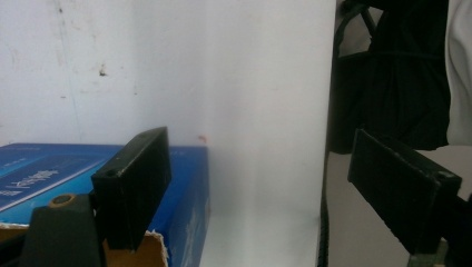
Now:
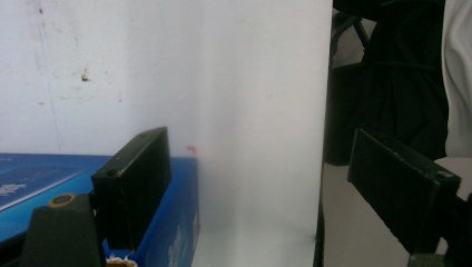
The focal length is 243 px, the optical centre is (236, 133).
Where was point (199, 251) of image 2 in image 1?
[210, 233]
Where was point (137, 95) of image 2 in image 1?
[151, 88]
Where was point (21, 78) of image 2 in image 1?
[44, 74]
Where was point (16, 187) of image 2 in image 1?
[50, 173]
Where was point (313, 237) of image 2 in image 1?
[317, 219]
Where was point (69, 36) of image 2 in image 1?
[87, 33]
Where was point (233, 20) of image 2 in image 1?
[240, 16]
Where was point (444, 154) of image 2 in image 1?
[446, 142]
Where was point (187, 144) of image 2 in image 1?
[199, 133]
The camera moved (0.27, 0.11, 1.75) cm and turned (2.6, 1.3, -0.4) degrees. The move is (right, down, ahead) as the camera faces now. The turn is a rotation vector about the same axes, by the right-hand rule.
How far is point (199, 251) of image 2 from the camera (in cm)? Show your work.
Match in image 1: (210, 233)
Lens distortion: small
With the camera's turn undone = (210, 233) rotated by (-2.6, -1.3, 0.4) degrees = (203, 246)
Disparity in y = 246 - 251 = -5 px, too small to triangulate
Estimated depth: about 29.6 cm
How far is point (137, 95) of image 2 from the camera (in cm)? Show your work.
Match in image 1: (151, 88)
Lens distortion: small
With the camera's turn undone = (151, 88) rotated by (-2.6, -1.3, 0.4) degrees = (146, 98)
Disparity in x = 146 - 137 = 9 px, too small to triangulate
Estimated depth: about 25.8 cm
